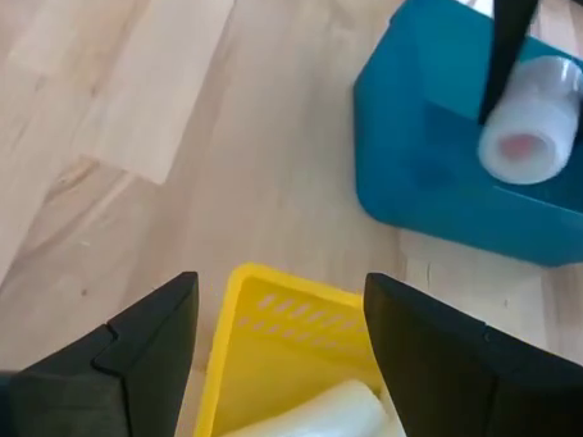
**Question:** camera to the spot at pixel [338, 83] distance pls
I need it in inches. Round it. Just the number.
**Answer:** 11

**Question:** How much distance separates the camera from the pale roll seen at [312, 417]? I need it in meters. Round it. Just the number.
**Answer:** 0.16

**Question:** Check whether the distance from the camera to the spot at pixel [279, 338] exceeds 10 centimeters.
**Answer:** Yes

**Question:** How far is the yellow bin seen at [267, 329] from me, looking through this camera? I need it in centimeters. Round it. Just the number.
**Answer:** 18

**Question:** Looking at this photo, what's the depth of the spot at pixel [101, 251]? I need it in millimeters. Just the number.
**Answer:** 173

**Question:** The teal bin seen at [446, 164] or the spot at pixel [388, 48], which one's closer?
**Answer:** teal bin seen at [446, 164]

